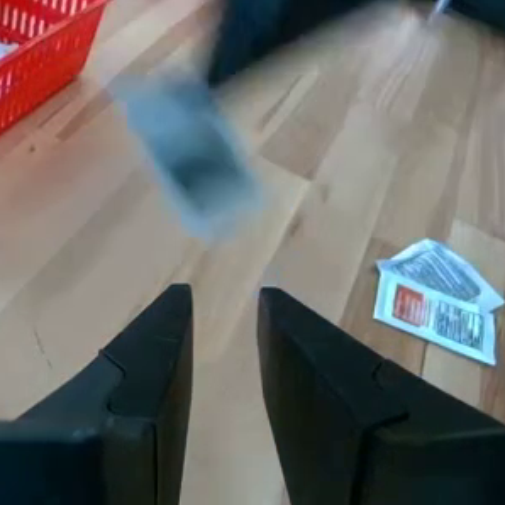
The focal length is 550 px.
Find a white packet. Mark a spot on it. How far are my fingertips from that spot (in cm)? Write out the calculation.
Where the fingertips would meet: at (236, 319), depth ≈ 11.0 cm
White packet: at (416, 309), depth ≈ 28.5 cm
Forward = object depth − fingertip depth = 28.5 − 11.0 = 17.5 cm
Right of the fingertips ≈ 11.0 cm
Down from the fingertips ≈ 2.6 cm
Total distance = √(forward² + right² + down²) = √(17.5² + 11.0² + 2.6²) = 20.8 cm
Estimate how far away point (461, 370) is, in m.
0.26
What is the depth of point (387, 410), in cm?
6.1
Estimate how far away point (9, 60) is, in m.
0.27
